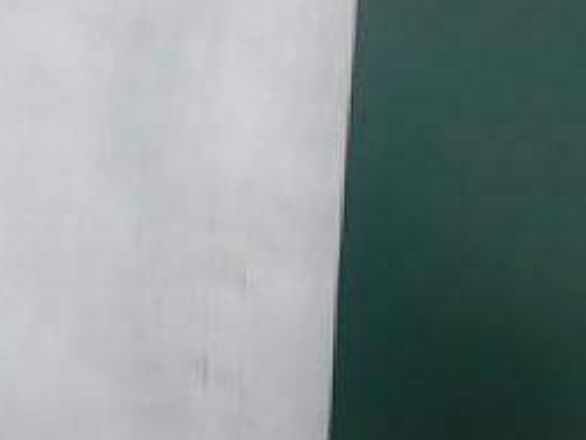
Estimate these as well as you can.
Estimate how far from the lens the spot at column 229, row 249 is.
=> 18.7 centimeters
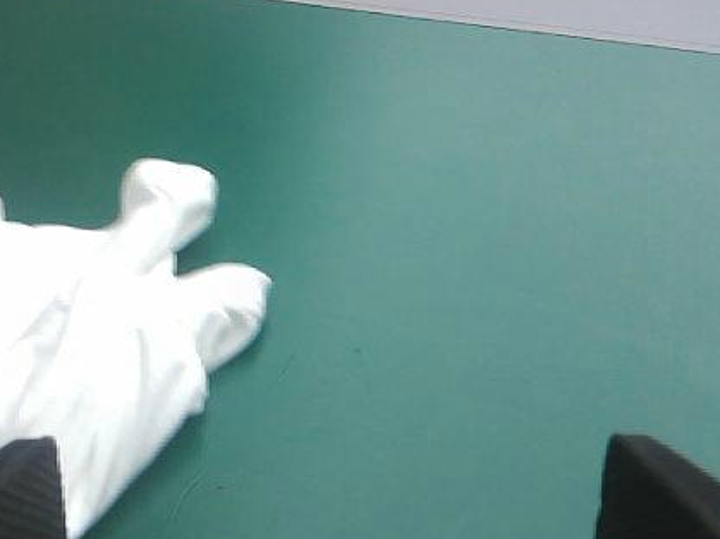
Estimate how far from the lens the spot at column 203, row 356 is.
=> 42.7 centimeters
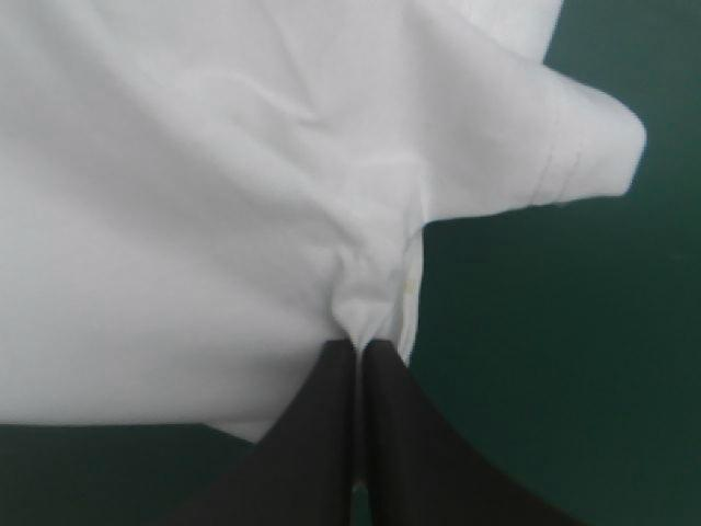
Estimate how far from the lens the spot at column 164, row 282 is.
=> 13.1 centimeters
